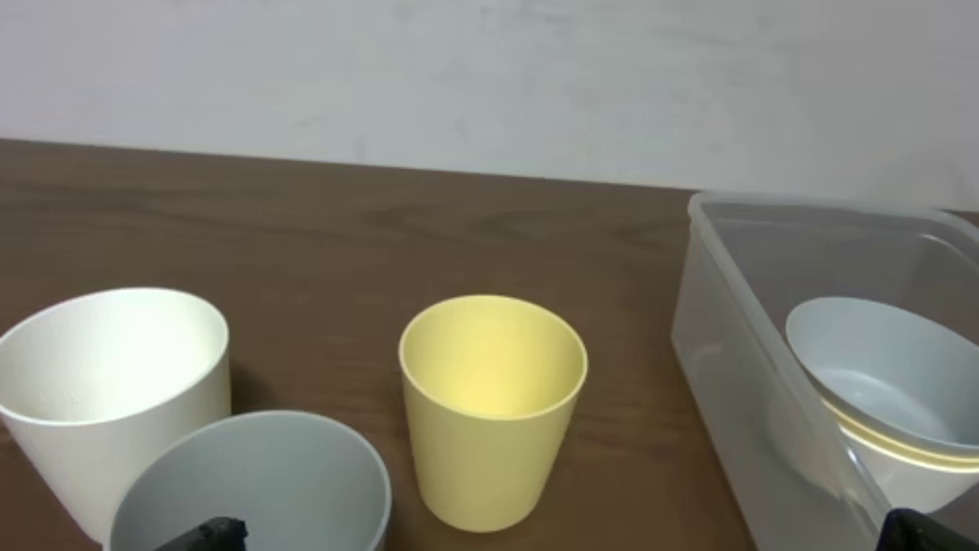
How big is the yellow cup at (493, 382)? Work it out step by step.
Physical span: about 10.3 cm
Opposite edges: (493, 296), (493, 529)
Span in pixels = 529 - 296 = 233 px
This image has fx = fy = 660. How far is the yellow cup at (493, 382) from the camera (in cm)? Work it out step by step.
Depth = focal length * physical span / span in pixels = 660 * 10.3 / 233 = 29.2 cm
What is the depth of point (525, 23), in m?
0.53
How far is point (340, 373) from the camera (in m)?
0.36
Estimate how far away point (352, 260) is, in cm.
45.8
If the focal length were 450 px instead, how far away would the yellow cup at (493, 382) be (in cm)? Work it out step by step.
Depth = focal length * physical span / span in pixels = 450 * 10.3 / 233 = 19.9 cm
